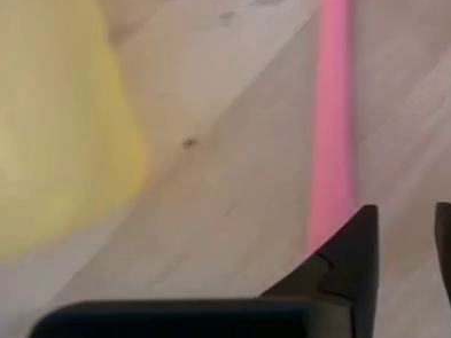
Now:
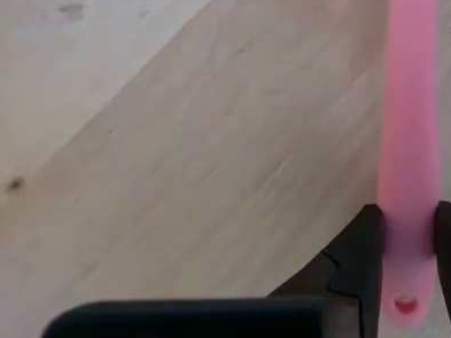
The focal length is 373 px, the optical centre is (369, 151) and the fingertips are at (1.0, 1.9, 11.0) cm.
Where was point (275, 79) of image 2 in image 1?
[371, 65]
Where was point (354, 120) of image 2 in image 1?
[432, 102]
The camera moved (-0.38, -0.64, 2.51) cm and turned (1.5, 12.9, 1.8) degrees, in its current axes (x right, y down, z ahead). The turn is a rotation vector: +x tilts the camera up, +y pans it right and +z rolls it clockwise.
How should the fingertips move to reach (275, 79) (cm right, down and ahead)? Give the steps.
In image 1: (371, 65)
Lens distortion: small
Without the rotation = (371, 65) rotated by (-1.5, -12.9, -1.8) degrees = (283, 75)
Disparity in x = 283 − 275 = 8 px, too small to triangulate
Depth ≈ 11.3 cm
Right of the camera = (x − centre x) × depth ÷ focal length = (275 − 369) × 11.3 ÷ 373 = -2.8 cm
Down from the camera = (y − centre y) × depth ÷ focal length = (79 − 151) × 11.3 ÷ 373 = -2.2 cm
From the fingertips = (right, down, depth) − fingertips = (-2.8, -2.2, 11.3) − (1.0, 1.9, 11.0) = (-3.8, -4.1, 0.3) cm
Between the fingers? no
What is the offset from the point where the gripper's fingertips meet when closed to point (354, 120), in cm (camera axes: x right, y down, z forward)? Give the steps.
In image 1: (432, 102)
Lens distortion: small
Without the rotation = (432, 102) rotated by (-1.5, -12.9, -1.8) degrees = (346, 112)
Disparity in x = 346 − 354 = -8 px, too small to triangulate
Depth ≈ 11.7 cm
Right of the camera = (x − centre x) × depth ÷ focal length = (354 − 369) × 11.7 ÷ 373 = -0.5 cm
Down from the camera = (y − centre y) × depth ÷ focal length = (120 − 151) × 11.7 ÷ 373 = -1.0 cm
From the fingertips = (right, down, depth) − fingertips = (-0.5, -1.0, 11.7) − (1.0, 1.9, 11.0) = (-1.5, -2.9, 0.7) cm
Between the fingers? no
